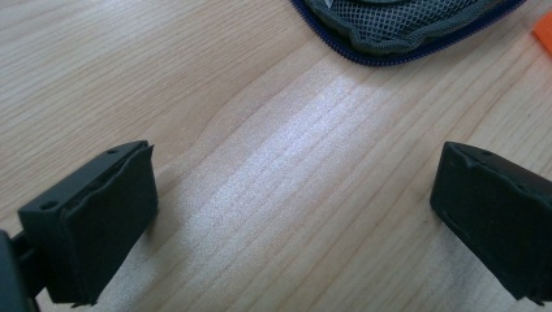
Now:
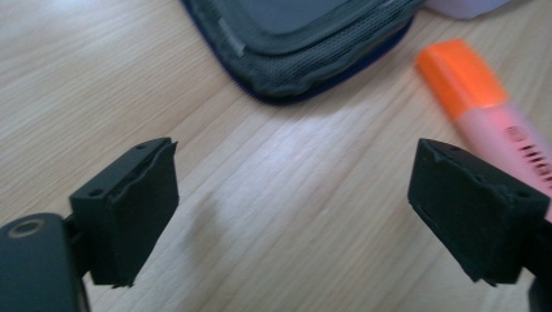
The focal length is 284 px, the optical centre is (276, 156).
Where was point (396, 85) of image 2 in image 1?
[510, 52]
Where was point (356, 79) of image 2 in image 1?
[461, 44]
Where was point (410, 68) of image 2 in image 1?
[525, 35]
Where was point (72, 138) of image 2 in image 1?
[134, 84]
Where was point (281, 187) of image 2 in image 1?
[383, 158]
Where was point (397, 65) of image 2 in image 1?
[509, 31]
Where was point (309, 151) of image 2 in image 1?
[413, 119]
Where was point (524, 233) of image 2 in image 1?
on the gripper
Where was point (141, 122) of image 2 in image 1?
[214, 73]
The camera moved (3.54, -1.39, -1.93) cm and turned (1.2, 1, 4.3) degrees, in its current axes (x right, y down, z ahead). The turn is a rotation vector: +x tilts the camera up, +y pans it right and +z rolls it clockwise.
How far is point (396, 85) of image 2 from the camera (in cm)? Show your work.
Match in image 1: (510, 52)
Lens distortion: small
Corrected for the turn = (510, 52) rotated by (-1.2, -1, -4.3) degrees = (492, 43)
Parallax in x = 492 - 396 = 96 px
Pixels from centre = 492 - 276 = 216 px
Depth = (focal length * move right - pixels from centre * move ahead) / parallax = (284 * 3.54 - 216 * (-1.93)) / 96 = (1005.36 - (-416.88)) / 96 = 1422.24 / 96 = 14.8 cm
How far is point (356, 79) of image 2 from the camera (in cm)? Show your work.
Match in image 1: (461, 44)
Lens distortion: small
Corrected for the turn = (461, 44) rotated by (-1.2, -1, -4.3) degrees = (444, 39)
Parallax in x = 444 - 356 = 88 px
Pixels from centre = 444 - 276 = 168 px
Depth = (focal length * move right - pixels from centre * move ahead) / parallax = (284 * 3.54 - 168 * (-1.93)) / 88 = (1005.36 - (-324.24)) / 88 = 1329.6 / 88 = 15.1 cm
